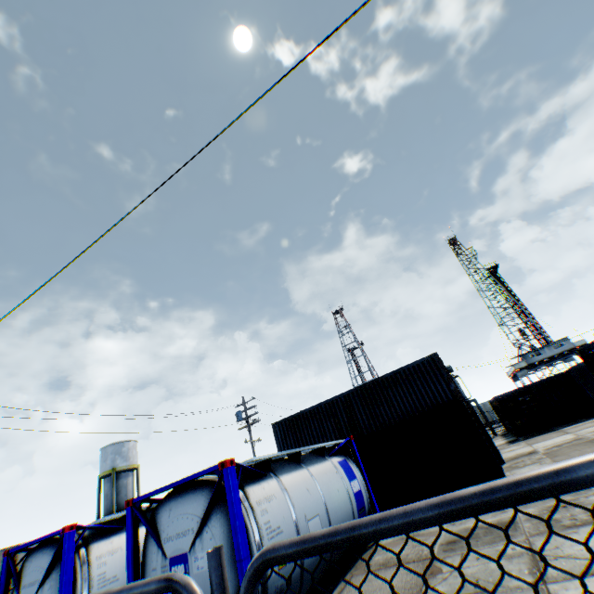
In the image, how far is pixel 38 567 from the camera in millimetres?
7352

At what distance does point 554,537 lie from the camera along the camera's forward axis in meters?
5.62

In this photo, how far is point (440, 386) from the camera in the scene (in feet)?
55.2

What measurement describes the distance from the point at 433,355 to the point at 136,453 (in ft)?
130

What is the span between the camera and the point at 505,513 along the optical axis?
25.3ft

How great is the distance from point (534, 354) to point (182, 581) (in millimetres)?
61088

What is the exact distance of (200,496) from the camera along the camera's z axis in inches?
229

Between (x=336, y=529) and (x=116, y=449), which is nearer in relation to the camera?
(x=336, y=529)

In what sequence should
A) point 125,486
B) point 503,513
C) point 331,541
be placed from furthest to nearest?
point 125,486 > point 503,513 > point 331,541

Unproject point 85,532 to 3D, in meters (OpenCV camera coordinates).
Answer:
(-5.60, 6.24, 7.88)

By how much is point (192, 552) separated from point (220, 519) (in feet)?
2.34

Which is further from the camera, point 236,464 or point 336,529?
point 236,464

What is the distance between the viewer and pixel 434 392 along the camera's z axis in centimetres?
1688

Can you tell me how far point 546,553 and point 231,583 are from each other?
5.45 m

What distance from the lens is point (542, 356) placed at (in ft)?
155

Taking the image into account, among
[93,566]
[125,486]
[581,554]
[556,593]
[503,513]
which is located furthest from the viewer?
[125,486]

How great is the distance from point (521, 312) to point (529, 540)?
61272 mm

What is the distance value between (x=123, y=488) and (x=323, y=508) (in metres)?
39.5

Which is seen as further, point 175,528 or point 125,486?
point 125,486

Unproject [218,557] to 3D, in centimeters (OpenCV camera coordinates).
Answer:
(-32, 105, 119)

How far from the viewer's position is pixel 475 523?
0.87 metres

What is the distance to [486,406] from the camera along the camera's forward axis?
45.8 metres

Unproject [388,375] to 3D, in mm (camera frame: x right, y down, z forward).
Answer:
(5661, 4856, 18391)
